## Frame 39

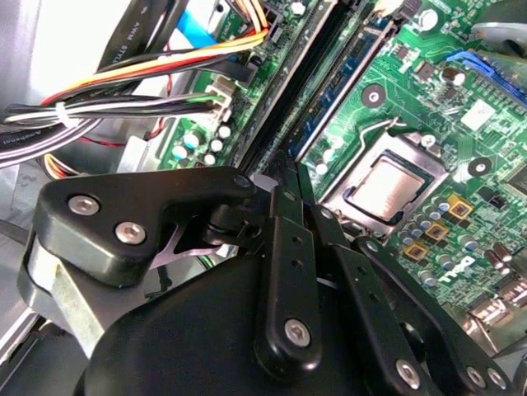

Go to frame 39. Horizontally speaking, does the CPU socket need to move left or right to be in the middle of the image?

left

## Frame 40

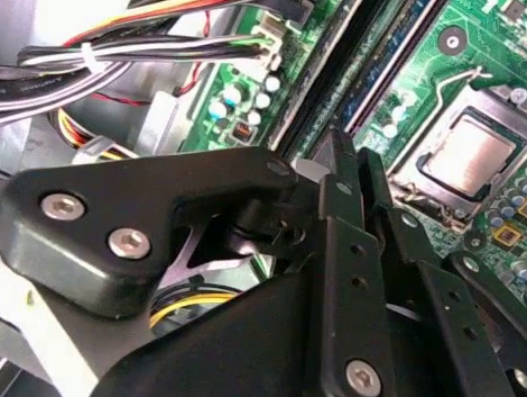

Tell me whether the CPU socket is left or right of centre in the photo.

right

